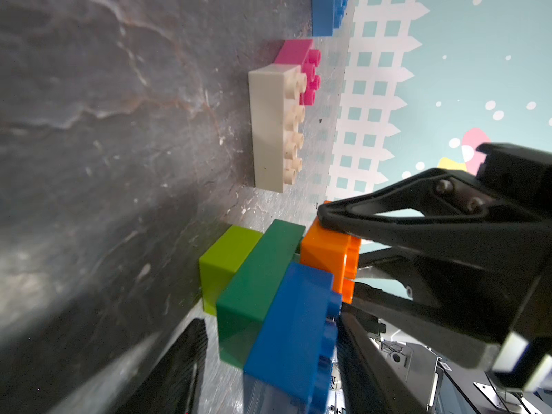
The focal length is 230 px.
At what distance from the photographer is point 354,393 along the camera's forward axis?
0.267ft

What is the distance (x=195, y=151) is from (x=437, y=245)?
0.112m

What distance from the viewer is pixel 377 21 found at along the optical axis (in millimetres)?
540

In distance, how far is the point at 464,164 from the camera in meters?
0.560

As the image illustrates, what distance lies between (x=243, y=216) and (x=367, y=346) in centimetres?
9.0

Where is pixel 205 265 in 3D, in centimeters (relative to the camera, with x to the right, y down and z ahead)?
(-3.2, 2.4, 10.3)

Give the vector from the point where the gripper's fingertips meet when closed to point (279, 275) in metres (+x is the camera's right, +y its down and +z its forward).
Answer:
(0.004, -0.020, 0.008)

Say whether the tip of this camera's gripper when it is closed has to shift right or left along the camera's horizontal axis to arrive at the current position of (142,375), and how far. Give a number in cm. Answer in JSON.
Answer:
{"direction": "left", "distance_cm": 4.5}

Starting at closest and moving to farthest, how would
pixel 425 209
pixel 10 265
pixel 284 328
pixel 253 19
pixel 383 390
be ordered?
1. pixel 10 265
2. pixel 383 390
3. pixel 284 328
4. pixel 253 19
5. pixel 425 209

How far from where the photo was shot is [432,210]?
144mm

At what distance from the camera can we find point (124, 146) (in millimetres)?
59

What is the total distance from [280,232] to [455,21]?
650mm

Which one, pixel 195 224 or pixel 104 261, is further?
pixel 195 224

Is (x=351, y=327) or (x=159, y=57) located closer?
(x=159, y=57)

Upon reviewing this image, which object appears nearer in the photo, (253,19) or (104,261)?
(104,261)

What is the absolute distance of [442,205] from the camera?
138 millimetres

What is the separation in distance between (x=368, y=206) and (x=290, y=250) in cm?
5.6

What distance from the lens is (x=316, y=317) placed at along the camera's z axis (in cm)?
9.0

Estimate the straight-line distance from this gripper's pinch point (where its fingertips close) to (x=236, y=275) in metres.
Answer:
0.025

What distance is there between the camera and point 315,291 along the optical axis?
0.333 feet

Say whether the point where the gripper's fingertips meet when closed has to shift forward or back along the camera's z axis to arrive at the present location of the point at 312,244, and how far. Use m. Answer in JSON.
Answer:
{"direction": "forward", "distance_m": 0.019}

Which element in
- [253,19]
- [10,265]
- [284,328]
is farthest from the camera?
[253,19]

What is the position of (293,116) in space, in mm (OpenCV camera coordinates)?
(10, -48, 130)

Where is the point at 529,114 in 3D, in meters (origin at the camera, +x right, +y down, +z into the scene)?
(0.532, -0.183, 0.500)

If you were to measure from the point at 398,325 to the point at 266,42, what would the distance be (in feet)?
0.537

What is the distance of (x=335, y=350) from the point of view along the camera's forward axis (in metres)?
0.092
